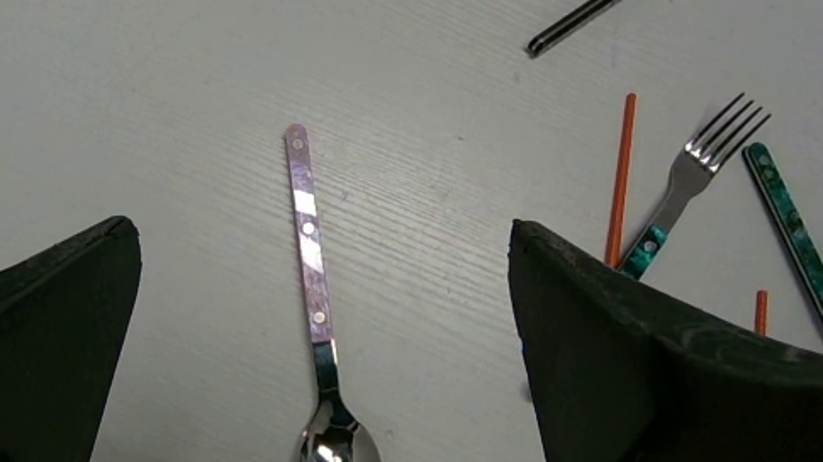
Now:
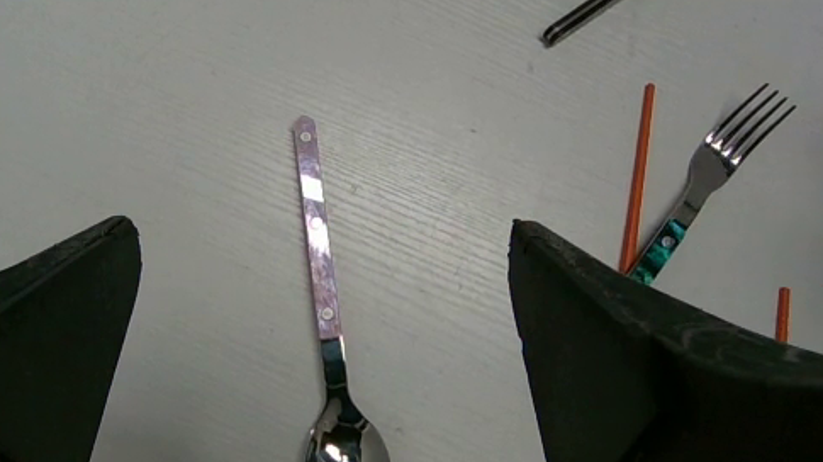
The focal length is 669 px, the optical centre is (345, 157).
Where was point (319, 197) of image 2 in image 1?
[311, 204]
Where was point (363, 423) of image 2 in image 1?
[355, 425]
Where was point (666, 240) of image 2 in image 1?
[648, 244]
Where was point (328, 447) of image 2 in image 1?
[320, 448]
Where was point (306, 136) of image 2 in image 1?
[298, 144]
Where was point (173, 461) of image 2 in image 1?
out of view
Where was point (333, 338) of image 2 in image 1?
[325, 342]
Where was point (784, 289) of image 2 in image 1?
[762, 292]
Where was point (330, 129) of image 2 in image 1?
[321, 137]
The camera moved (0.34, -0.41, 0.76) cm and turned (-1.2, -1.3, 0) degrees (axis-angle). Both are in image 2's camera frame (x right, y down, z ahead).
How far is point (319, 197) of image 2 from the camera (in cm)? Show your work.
Match in image 1: (311, 204)
Lens distortion: small
Corrected for the turn = (311, 204) rotated by (1.2, 1.3, 0) degrees = (326, 190)
Parallax in x = 326 − 319 = 7 px, too small to triangulate
Depth ≈ 35.0 cm
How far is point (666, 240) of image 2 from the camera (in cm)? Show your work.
Match in image 1: (648, 244)
Lens distortion: small
Corrected for the turn = (648, 244) rotated by (1.2, 1.3, 0) degrees = (666, 231)
Parallax in y = 231 − 240 = -9 px, too small to triangulate
Depth ≈ 35.2 cm
